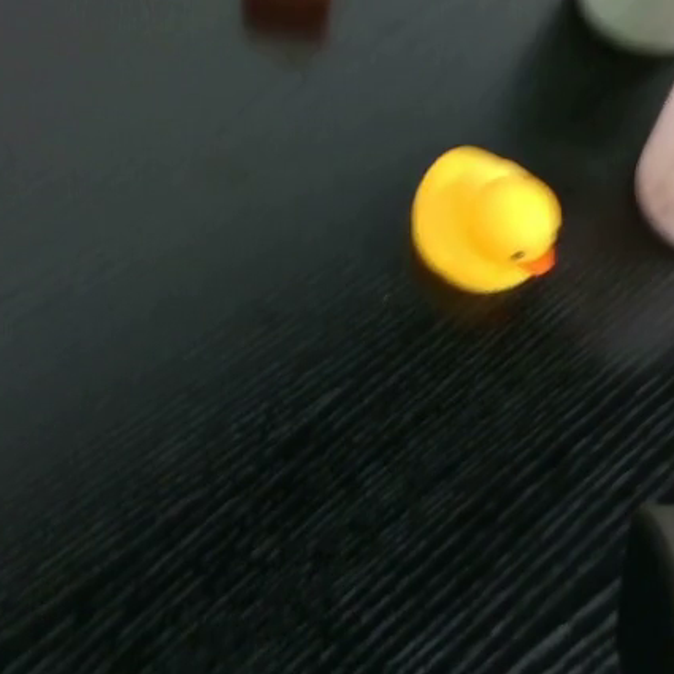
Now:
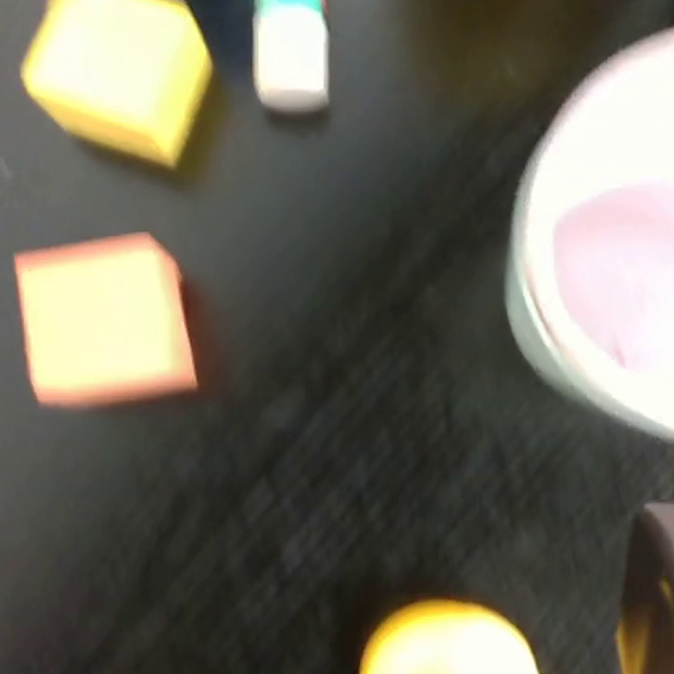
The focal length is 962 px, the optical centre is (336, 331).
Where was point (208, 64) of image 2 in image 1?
out of view
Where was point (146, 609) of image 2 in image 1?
[265, 132]
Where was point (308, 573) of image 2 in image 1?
[392, 139]
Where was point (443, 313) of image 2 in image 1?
[529, 4]
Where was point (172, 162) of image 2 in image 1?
out of view
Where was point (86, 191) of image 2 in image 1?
out of view
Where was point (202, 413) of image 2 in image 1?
[336, 22]
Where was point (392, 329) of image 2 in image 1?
[490, 5]
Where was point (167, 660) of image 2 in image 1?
[273, 168]
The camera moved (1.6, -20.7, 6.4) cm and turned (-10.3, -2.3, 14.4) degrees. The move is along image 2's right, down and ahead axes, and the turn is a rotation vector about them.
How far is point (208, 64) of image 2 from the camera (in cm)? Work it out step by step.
Same point in image 1: out of view, so can't triangulate
Depth ~ 30.3 cm
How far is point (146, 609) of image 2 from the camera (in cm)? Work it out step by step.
Same point in image 1: (265, 132)
Lens distortion: small
With the camera's turn undone = (265, 132) rotated by (10.3, 2.3, -14.4) degrees = (229, -34)
Parallax in y = -34 - 609 = -643 px
Pixels from centre = -34 - 331 = -365 px
Depth = (focal length * move down - pixels from centre * move ahead) / parallax = (962 * (-20.7) - (-365) * 6.4) / (-643) = (-19913.4 - (-2336)) / (-643) = -17577.4 / (-643) = 27.3 cm
